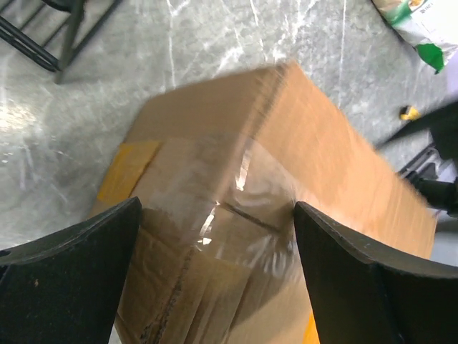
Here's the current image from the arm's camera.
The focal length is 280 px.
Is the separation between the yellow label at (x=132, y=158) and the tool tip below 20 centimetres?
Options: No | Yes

Yes

